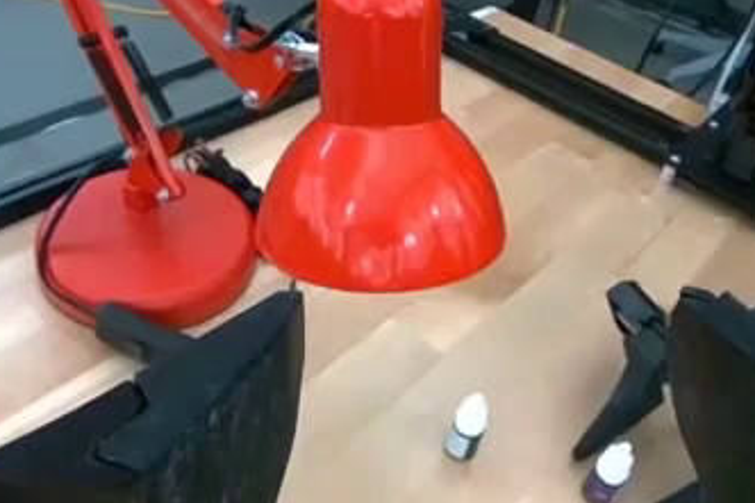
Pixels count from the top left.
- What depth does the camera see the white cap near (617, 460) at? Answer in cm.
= 41.3
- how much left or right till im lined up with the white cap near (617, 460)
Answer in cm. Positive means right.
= 11.5
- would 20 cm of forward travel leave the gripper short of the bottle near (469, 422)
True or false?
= True
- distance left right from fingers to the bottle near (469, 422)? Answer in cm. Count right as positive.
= 3.2
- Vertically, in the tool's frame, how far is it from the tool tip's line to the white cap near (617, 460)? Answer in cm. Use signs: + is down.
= 22.6
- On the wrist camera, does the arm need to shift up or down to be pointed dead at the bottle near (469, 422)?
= down
